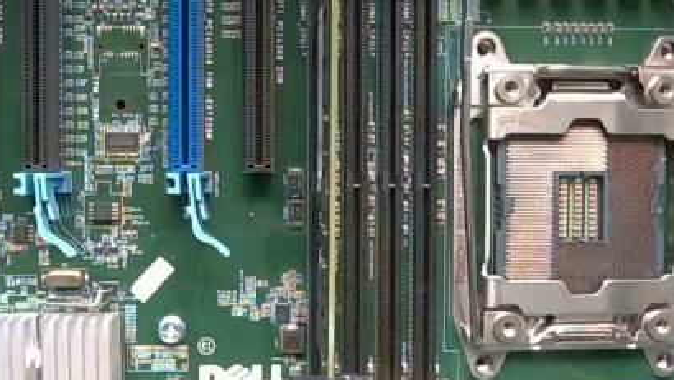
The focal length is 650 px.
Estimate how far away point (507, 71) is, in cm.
18.9
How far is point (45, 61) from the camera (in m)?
0.185
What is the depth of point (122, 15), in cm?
18.9
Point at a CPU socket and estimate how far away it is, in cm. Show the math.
Location: (576, 193)
Endpoints: (576, 67), (579, 350)
Size in the image = sqrt((579 - 576)**2 + (350 - 67)**2) = 283 px
Physical size ~ 8.5 cm
Depth = focal length * physical size / size in the image = 650 * 8.5 / 283 = 19.5 cm
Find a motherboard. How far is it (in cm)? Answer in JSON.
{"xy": [308, 86], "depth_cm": 19.2}
